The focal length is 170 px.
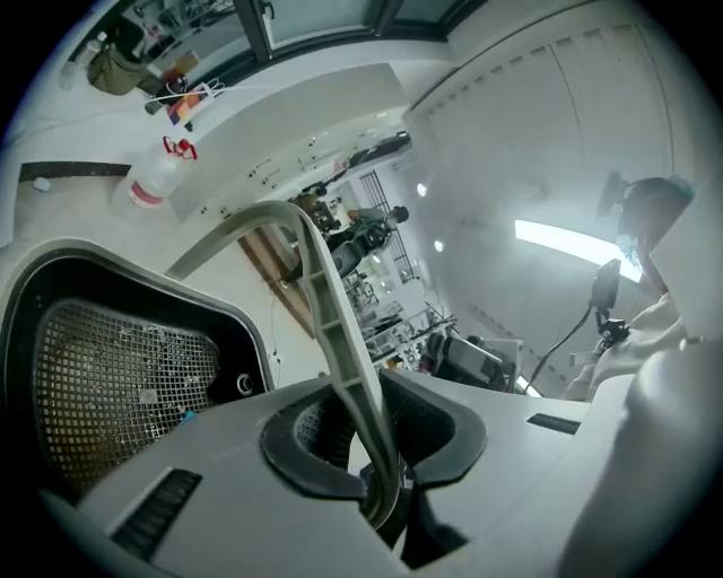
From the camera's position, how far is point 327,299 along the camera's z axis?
92 millimetres

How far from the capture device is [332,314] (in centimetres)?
8.9

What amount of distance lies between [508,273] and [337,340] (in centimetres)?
279.9

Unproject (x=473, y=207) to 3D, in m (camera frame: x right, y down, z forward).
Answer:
(1.519, -1.127, 2.006)

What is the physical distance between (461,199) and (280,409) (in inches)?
112.65

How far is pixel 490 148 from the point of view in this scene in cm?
129.2

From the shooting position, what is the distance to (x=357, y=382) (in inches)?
3.11

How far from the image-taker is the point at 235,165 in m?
0.787

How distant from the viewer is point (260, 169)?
93.2 cm

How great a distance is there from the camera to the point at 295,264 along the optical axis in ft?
7.171

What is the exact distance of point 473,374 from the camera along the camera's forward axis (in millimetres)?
168

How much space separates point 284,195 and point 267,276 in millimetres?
1013

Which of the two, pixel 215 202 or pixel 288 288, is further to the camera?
pixel 288 288

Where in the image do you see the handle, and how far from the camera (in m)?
(340,329), 0.087 m

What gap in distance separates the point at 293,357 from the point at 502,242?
9.306ft

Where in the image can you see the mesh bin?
[114, 374]

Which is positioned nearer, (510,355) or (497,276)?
(510,355)

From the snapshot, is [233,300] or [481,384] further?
[233,300]

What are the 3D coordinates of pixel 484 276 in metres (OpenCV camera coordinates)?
(1.981, -0.201, 2.492)
